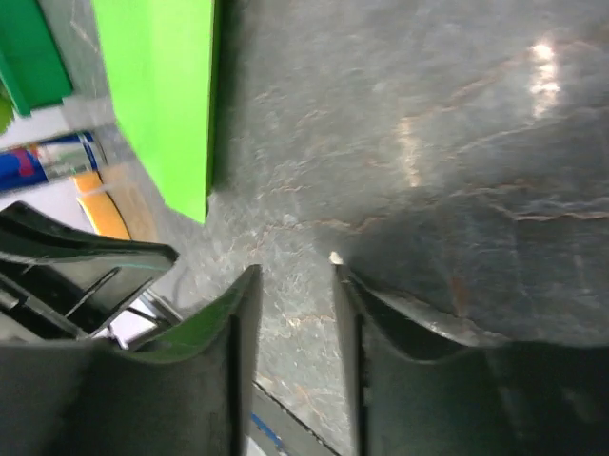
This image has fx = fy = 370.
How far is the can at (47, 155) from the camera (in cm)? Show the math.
True size ≈ 4.6 cm
Edges: (44, 140), (53, 180)
Size in pixels = √((53 - 44)² + (180 - 140)²) = 41 px
Depth = focal length × true size / size in pixels = 370 × 4.6 / 41 = 41.5 cm
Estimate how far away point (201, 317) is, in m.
0.09
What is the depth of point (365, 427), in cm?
8.5
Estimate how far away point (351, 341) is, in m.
0.10
